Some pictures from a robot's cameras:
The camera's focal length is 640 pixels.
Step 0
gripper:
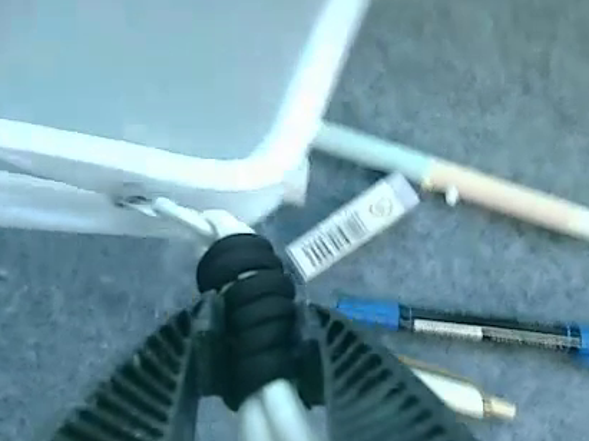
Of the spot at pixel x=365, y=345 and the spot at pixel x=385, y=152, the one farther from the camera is the spot at pixel x=385, y=152.
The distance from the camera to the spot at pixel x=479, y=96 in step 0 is 12.0 inches.
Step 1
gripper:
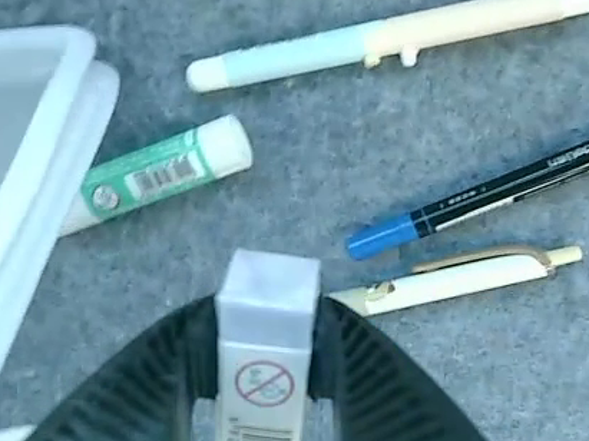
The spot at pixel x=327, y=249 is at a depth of 9.5 inches.
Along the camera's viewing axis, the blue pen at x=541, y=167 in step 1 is 8.6 inches out.
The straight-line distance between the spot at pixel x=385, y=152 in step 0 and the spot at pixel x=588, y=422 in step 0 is 5.5 inches.
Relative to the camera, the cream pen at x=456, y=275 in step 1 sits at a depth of 9.1 inches.
